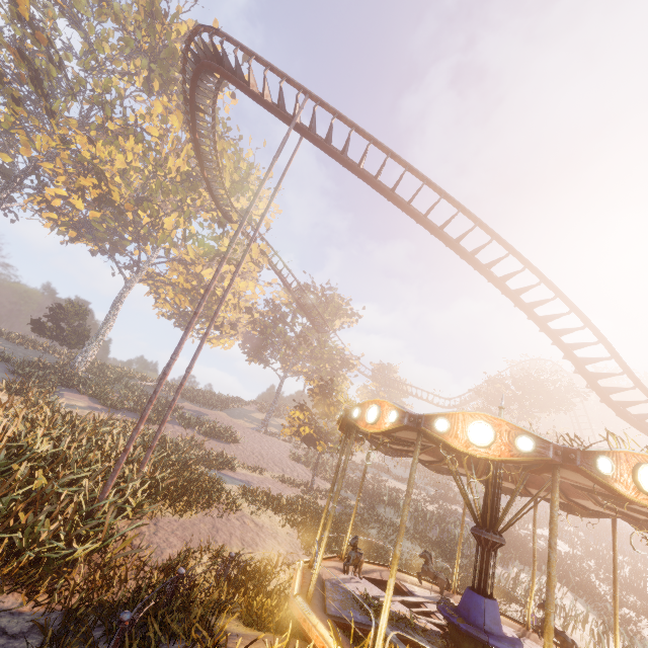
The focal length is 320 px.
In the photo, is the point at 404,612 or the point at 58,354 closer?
the point at 404,612

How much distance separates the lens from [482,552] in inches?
283

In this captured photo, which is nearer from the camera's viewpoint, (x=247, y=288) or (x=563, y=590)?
(x=563, y=590)

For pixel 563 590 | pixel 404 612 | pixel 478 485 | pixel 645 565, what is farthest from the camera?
pixel 478 485

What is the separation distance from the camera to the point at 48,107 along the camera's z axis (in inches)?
948

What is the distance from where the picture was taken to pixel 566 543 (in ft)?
102

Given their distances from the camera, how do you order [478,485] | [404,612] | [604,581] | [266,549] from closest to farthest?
[404,612] → [266,549] → [604,581] → [478,485]

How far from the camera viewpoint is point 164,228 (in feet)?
106

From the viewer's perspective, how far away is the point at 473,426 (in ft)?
16.3

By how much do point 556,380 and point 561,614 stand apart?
21276 millimetres

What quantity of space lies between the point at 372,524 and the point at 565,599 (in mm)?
12707

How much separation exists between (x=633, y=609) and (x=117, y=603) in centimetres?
2760

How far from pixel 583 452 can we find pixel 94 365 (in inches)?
1819

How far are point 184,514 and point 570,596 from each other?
23514mm

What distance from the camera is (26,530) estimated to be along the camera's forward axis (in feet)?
20.7

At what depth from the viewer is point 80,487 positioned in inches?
336

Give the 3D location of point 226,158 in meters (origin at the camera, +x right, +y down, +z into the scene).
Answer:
(-10.24, -17.36, 33.97)

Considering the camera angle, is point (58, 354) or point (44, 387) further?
point (58, 354)

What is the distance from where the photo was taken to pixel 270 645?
189 inches

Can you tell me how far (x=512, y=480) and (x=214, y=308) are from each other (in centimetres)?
3966

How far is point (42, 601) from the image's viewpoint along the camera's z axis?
18.3ft

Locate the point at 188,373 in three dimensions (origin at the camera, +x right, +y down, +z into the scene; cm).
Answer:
(-464, 169, 1113)

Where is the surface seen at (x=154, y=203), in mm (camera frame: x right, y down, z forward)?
(-16177, -11542, 30906)
